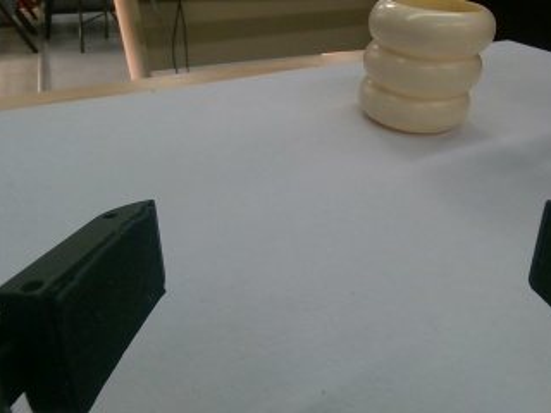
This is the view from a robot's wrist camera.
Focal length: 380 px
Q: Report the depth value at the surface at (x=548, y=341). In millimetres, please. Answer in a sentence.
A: The surface at (x=548, y=341) sits about 164 millimeters away.
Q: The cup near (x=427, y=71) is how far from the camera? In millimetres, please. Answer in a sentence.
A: I'd say 290 millimeters.
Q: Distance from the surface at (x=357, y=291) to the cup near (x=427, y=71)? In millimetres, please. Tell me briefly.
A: About 200 millimeters apart.
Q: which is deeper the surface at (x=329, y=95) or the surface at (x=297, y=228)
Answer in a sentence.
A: The farther one is the surface at (x=329, y=95).
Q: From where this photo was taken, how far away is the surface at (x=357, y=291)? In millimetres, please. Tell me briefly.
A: Maybe 188 millimeters.
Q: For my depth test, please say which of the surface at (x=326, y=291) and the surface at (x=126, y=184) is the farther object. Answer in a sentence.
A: I think the surface at (x=126, y=184).
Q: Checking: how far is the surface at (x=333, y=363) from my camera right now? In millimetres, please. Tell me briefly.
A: 157 millimeters, roughly.
